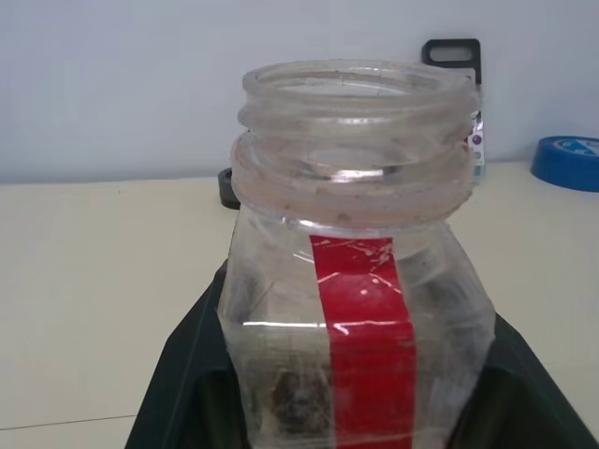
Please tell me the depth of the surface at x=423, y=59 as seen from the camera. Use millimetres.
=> 529
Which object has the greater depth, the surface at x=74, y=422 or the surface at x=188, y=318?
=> surface at x=74, y=422
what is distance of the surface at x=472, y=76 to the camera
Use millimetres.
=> 536
